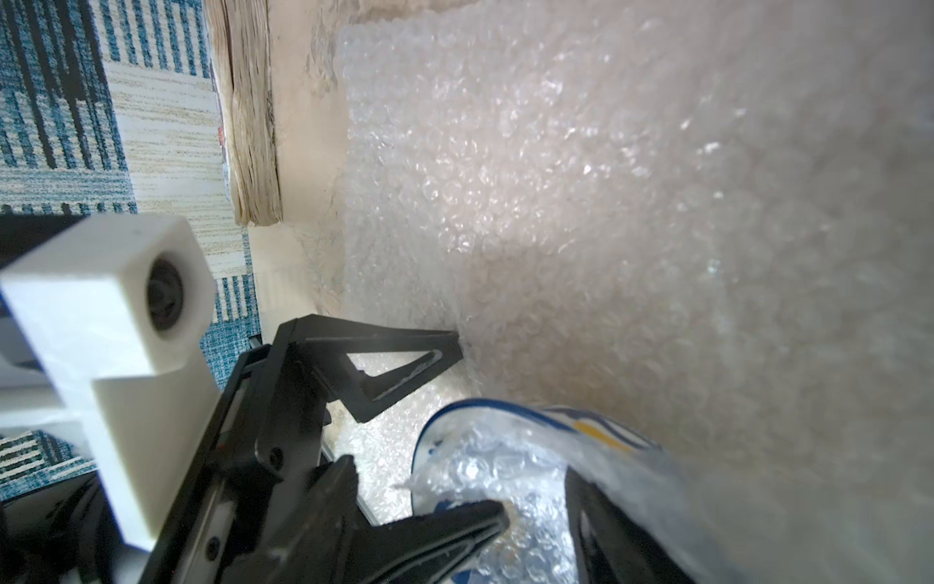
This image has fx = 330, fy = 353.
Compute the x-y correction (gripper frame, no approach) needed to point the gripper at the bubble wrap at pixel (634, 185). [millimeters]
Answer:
It's 54 mm right and 69 mm up in the gripper's frame.
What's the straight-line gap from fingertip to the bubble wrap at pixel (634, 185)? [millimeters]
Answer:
Something like 98 mm.
